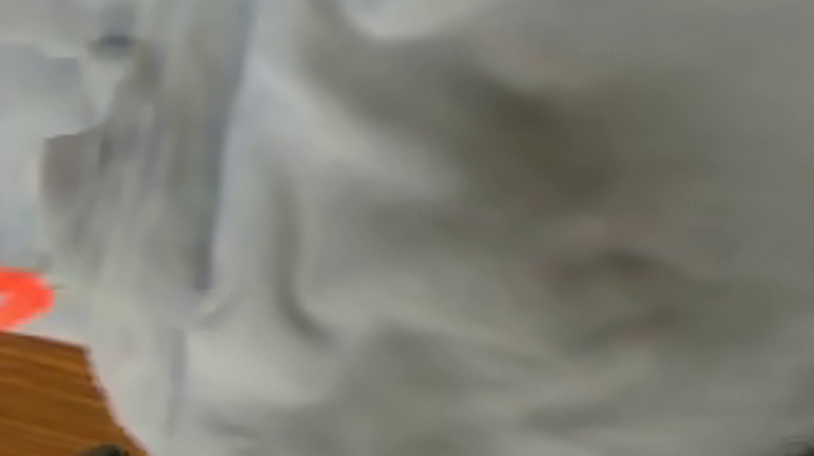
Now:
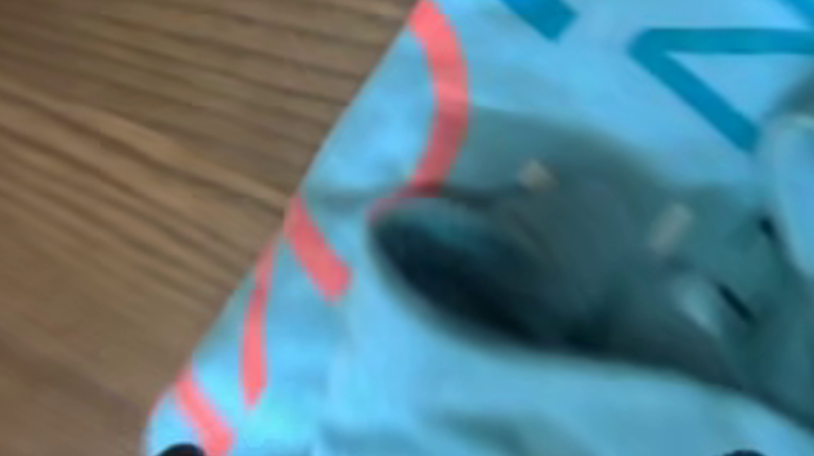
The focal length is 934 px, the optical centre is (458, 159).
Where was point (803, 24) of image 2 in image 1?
out of view
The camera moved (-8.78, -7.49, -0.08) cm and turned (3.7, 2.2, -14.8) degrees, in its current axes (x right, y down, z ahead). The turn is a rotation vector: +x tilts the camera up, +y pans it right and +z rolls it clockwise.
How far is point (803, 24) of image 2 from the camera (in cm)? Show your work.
In image 1: out of view, so can't triangulate
Estimated depth: about 17.6 cm
